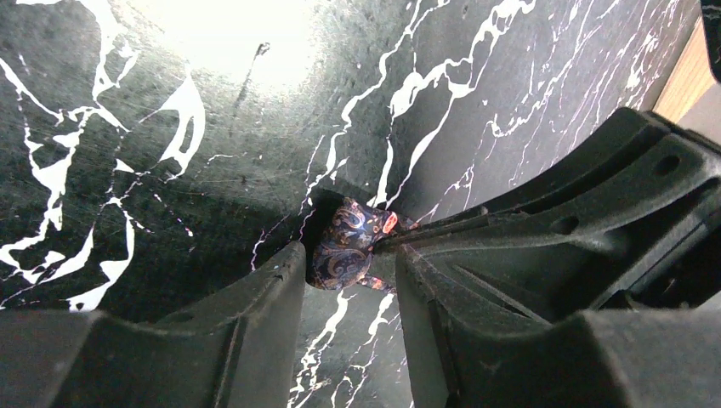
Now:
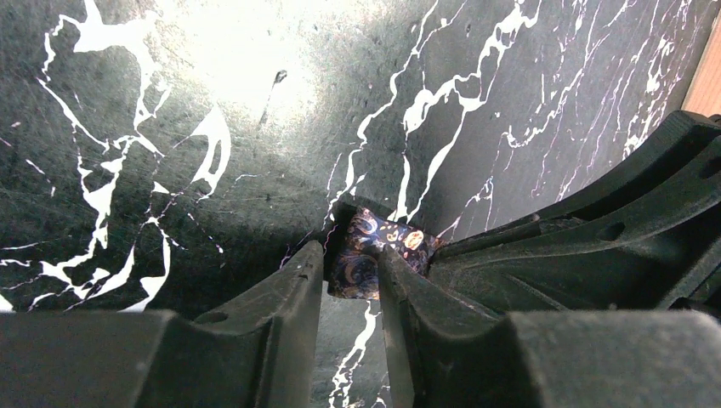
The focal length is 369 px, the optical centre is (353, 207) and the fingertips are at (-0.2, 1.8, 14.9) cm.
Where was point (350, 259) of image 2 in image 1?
[334, 252]
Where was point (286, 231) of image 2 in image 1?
[261, 215]
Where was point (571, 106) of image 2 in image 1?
[556, 98]
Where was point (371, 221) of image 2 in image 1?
[359, 215]
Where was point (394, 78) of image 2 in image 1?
[385, 58]
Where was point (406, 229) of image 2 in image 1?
[386, 217]
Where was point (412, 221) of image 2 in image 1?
[391, 207]
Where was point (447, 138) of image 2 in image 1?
[433, 125]
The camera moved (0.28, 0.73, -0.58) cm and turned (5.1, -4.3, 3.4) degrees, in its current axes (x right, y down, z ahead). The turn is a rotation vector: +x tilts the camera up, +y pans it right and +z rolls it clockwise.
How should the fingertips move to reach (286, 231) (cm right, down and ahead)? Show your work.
Match in image 1: (261, 215)
Lens distortion: small
Without the rotation = (261, 215) rotated by (-5.1, 4.3, -3.4) degrees = (291, 252)
Disparity in y = 252 - 231 = 21 px
Pixels from centre = 252 - 207 = 45 px
Depth = (focal length * move down - pixels from centre * move ahead) / disparity = (369 * 0.73 - 45 * (-0.58)) / 21 = (269.37 - (-26.1)) / 21 = 295.47 / 21 = 14.1 cm
Right of the camera = (x - centre x) * depth / focal length = (286 - 353) * 14.1 / 369 = -2.6 cm
Down from the camera = (y - centre y) * depth / focal length = (231 - 207) * 14.1 / 369 = 0.9 cm
Offset = (right, down, depth) - fingertips = (-2.6, 0.9, 14.1) - (-0.2, 1.8, 14.9) = (-2.4, -0.9, -0.8) cm
Would closing now pinch that exact spot? maybe
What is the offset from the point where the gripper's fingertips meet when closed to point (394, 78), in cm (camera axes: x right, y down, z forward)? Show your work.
Match in image 1: (385, 58)
Lens distortion: small
Without the rotation = (385, 58) rotated by (-5.1, 4.3, -3.4) degrees = (404, 92)
Disparity in y = 92 - 78 = 14 px
Pixels from centre = 92 - 207 = -115 px
Depth = (focal length * move down - pixels from centre * move ahead) / disparity = (369 * 0.73 - (-115) * (-0.58)) / 14 = (269.37 - 66.7) / 14 = 202.67 / 14 = 14.5 cm
Right of the camera = (x - centre x) * depth / focal length = (394 - 353) * 14.5 / 369 = 1.6 cm
Down from the camera = (y - centre y) * depth / focal length = (78 - 207) * 14.5 / 369 = -5.1 cm
Offset = (right, down, depth) - fingertips = (1.6, -5.1, 14.5) - (-0.2, 1.8, 14.9) = (1.8, -6.9, -0.4) cm
Would closing now pinch that exact spot? no
